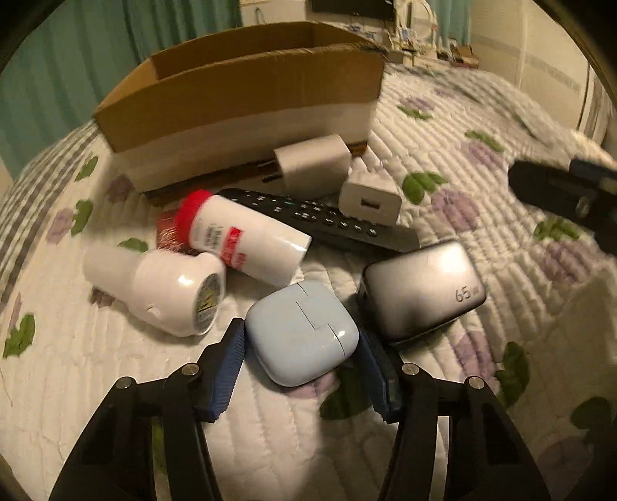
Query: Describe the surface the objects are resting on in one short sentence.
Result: They are on a white quilted cover with a floral print.
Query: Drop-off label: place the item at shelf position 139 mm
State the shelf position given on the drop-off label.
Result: 139 mm
Query: From the camera, how far is point (439, 202)? Give it in inches.
Result: 6.4
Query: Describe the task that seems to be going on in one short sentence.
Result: A gripper is grasping or positioning itself around a small pale blue case among assorted items.
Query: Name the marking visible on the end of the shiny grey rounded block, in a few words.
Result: The number 65, perhaps followed by a small letter.
